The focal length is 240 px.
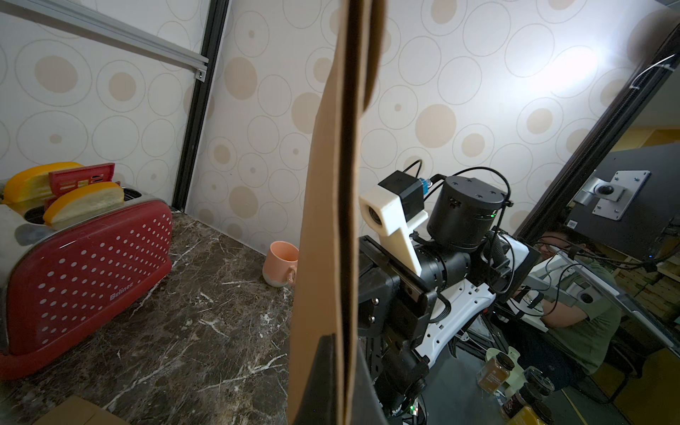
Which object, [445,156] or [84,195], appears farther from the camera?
[445,156]

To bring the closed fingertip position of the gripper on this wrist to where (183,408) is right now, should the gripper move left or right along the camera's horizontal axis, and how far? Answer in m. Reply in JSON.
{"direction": "left", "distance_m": 0.237}

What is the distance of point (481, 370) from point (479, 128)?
25.82 inches

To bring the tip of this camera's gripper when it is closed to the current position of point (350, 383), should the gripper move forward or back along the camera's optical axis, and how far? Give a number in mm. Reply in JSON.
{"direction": "back", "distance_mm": 27}

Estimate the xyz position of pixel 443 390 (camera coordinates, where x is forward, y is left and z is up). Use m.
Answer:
(0.612, -0.275, -0.429)

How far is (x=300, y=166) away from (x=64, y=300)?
0.548 m

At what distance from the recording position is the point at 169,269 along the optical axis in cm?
55.1

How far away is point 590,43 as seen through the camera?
1.794 ft

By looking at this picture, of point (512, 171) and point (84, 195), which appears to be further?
point (512, 171)

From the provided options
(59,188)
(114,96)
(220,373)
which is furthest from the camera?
(114,96)

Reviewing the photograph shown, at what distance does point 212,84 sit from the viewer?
2.349 feet

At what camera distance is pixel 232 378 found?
42.9 cm

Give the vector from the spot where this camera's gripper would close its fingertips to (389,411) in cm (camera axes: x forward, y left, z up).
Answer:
(38.8, -10.6, -32.9)

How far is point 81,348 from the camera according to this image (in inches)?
14.78

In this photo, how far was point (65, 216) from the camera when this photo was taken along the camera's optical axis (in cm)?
32.1

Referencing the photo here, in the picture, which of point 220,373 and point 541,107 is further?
point 541,107

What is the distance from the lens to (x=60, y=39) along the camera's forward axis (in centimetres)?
40.2

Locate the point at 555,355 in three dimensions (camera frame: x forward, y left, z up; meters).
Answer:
(1.254, -1.160, -0.710)

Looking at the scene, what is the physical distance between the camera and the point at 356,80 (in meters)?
0.070

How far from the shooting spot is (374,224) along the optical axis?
0.663 feet

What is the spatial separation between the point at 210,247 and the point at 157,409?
39.6 centimetres

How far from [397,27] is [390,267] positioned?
0.622m

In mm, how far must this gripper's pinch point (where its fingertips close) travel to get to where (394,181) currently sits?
133

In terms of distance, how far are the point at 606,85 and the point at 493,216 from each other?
2.146ft

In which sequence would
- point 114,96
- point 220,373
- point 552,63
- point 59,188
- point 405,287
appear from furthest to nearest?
1. point 552,63
2. point 114,96
3. point 220,373
4. point 59,188
5. point 405,287

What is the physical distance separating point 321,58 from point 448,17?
1.077ft

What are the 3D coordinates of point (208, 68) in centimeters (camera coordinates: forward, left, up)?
(68.5, 37.1, 38.9)
